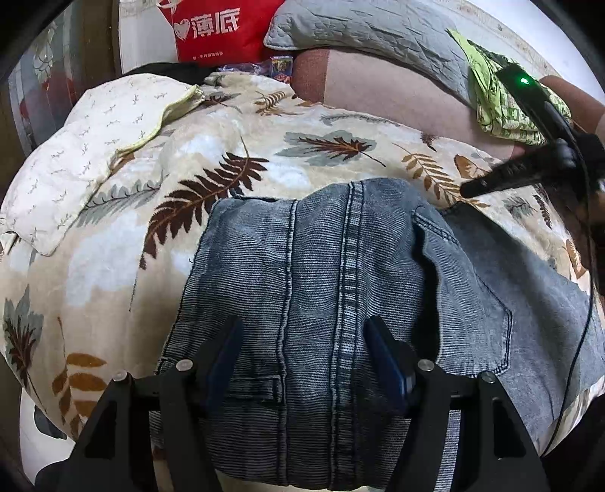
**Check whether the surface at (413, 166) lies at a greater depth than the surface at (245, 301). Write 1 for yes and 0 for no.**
1

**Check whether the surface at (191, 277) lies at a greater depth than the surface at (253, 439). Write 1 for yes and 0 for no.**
1

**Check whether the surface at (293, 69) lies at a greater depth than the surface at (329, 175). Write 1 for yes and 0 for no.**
1

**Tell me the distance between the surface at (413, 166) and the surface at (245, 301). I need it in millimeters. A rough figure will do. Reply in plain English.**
About 319 mm.

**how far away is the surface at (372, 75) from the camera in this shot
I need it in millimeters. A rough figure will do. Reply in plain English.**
Estimated at 429 mm.

